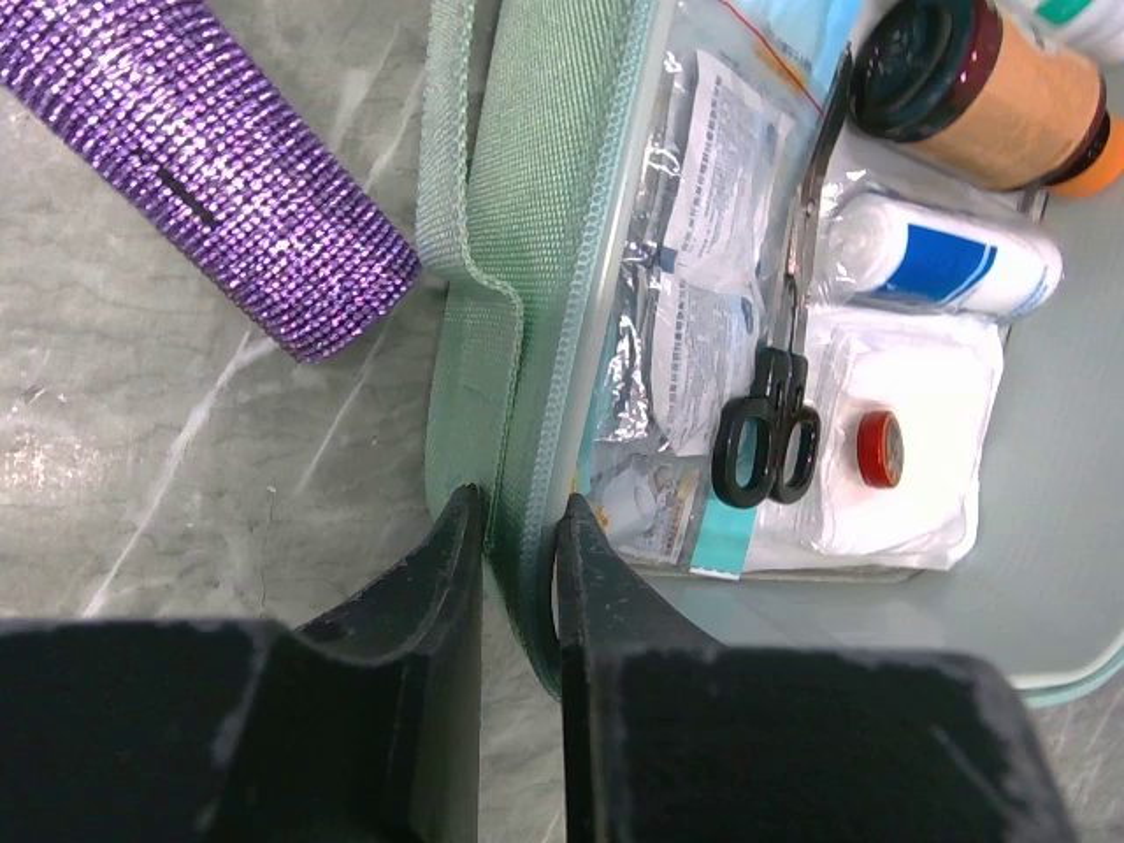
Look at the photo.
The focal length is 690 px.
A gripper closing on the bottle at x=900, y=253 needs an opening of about 3.2 centimeters.
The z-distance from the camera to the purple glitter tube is 12.6 centimeters.
